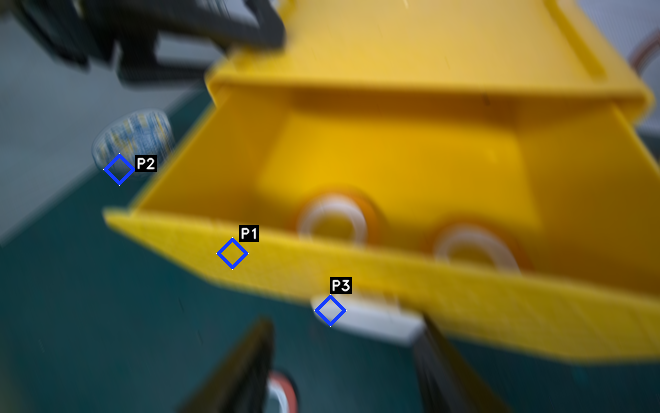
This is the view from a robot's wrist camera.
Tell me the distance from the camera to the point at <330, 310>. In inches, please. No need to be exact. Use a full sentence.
In this image, the depth of the point at <330, 310> is roughly 3 inches.
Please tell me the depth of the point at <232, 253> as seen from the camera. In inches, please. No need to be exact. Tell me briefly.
The depth of the point at <232, 253> is 3 inches.
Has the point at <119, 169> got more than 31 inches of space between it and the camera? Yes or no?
No.
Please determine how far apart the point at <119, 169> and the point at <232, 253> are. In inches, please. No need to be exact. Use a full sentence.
A string stretched from the point at <119, 169> to the point at <232, 253> would measure 16 inches.
